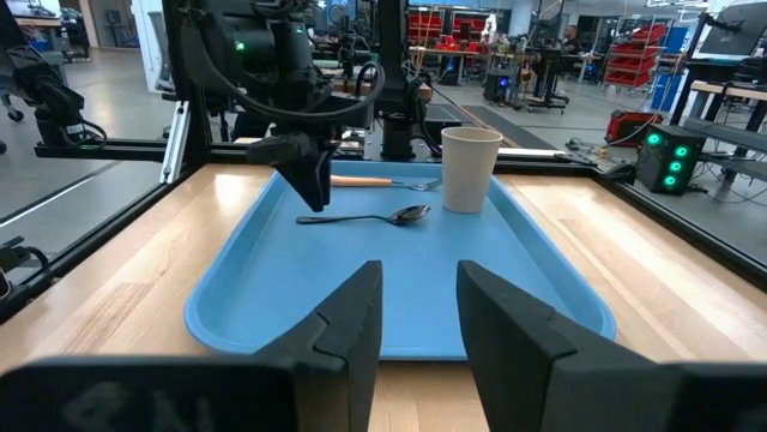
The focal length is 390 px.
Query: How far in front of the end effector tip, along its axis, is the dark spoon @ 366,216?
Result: Around 38cm to go.
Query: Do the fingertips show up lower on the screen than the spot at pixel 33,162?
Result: Yes.
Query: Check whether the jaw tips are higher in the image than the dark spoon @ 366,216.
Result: No.
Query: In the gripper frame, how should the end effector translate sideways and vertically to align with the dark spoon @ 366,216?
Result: Go 3cm left and 13cm down.
